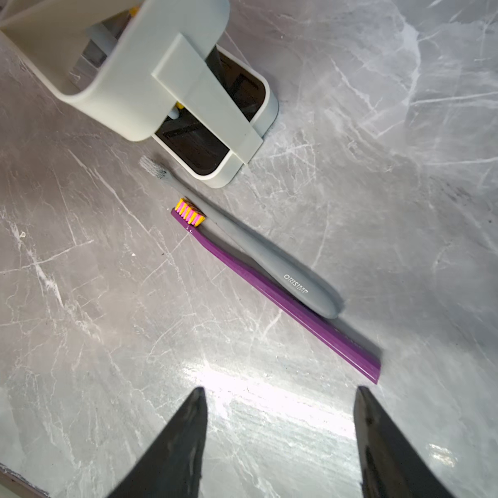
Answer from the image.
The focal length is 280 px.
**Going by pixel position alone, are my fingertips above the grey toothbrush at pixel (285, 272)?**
no

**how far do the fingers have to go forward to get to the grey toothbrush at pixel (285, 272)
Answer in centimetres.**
10.0

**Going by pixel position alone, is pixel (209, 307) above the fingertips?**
yes

